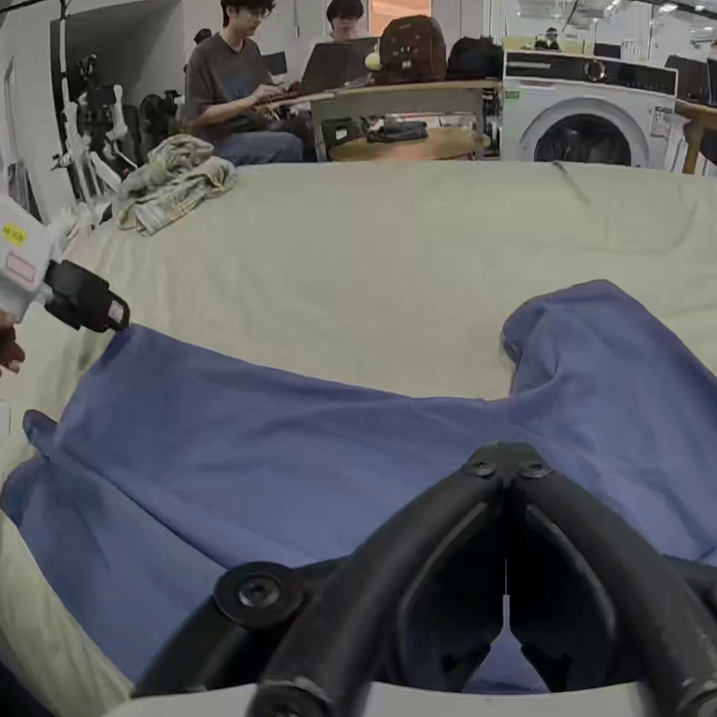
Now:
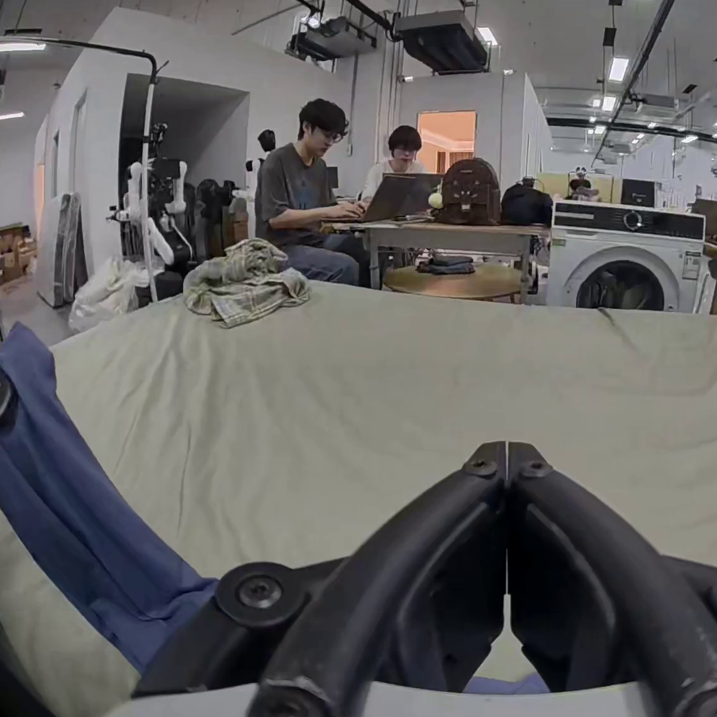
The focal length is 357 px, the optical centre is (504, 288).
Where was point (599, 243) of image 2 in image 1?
[558, 94]
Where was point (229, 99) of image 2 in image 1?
[162, 10]
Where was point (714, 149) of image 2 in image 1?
[694, 20]
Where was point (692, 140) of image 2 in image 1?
[672, 9]
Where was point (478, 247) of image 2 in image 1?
[428, 108]
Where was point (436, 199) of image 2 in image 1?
[373, 59]
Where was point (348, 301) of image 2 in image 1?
[276, 179]
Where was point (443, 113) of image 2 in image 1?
out of view
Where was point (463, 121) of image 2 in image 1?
out of view
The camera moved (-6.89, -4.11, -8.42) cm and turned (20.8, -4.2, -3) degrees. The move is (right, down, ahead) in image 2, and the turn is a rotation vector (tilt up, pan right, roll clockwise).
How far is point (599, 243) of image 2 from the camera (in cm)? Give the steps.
Same point in image 1: (558, 94)
Lens distortion: too large to triangulate
Estimated depth ≈ 126.6 cm
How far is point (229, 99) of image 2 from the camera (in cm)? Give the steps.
Same point in image 1: (162, 10)
Lens distortion: too large to triangulate
Estimated depth ≈ 353.5 cm
